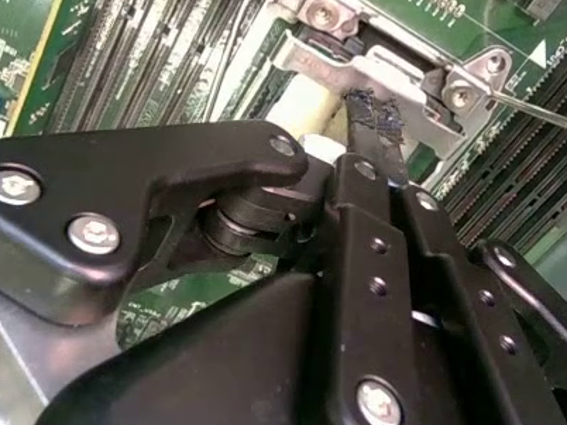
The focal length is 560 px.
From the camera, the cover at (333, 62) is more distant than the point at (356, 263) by 66 millimeters.
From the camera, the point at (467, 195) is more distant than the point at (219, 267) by 69 millimeters.
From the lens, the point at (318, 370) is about 68 millimeters away.
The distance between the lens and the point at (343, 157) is 123 millimeters.
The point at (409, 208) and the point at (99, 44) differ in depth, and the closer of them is the point at (409, 208).
